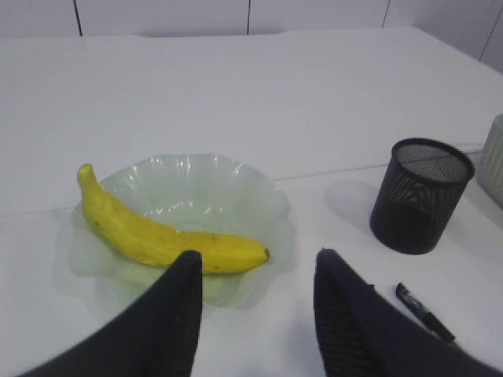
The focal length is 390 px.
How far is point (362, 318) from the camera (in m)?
0.08
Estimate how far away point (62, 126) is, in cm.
60.2
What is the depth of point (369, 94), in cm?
75.6
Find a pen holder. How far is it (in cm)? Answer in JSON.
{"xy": [420, 197], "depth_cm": 39.5}
